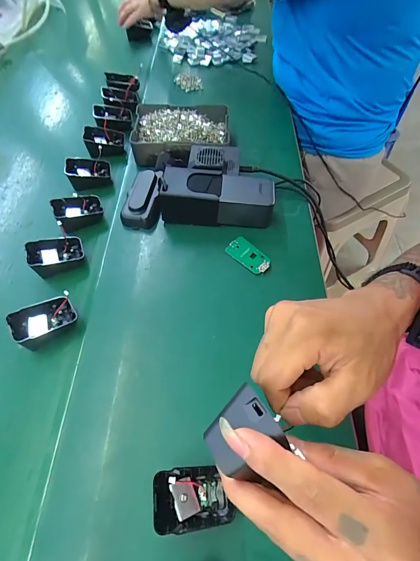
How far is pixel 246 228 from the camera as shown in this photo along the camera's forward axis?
463mm

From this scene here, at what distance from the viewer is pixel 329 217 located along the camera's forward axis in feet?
2.57

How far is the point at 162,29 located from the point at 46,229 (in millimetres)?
620

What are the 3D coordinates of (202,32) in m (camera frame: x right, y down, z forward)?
(-0.019, -0.590, 0.755)

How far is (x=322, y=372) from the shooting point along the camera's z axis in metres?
0.21

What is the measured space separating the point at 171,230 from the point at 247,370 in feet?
0.75

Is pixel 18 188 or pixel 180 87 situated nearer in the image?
pixel 18 188

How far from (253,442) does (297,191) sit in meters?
0.43

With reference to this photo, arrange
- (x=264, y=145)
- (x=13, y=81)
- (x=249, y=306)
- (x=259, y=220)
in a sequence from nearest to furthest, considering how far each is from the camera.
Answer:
(x=249, y=306) < (x=259, y=220) < (x=264, y=145) < (x=13, y=81)

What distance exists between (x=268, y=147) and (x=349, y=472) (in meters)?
0.54

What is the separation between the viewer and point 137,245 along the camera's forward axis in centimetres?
45.4

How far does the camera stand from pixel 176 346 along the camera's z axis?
14.57 inches

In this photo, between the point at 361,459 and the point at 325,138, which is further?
the point at 325,138

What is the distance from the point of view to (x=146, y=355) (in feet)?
1.19

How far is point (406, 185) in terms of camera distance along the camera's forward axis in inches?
33.30

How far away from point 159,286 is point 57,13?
1.31 m

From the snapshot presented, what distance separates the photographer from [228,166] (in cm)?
47.3

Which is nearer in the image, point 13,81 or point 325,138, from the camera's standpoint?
point 325,138

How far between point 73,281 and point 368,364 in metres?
0.37

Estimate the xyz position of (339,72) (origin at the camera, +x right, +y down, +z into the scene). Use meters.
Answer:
(0.277, -0.444, 0.678)

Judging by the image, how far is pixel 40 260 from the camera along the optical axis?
1.369 ft

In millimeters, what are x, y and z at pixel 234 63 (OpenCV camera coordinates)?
(59, -513, 752)

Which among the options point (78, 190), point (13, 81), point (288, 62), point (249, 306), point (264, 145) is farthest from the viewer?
point (13, 81)
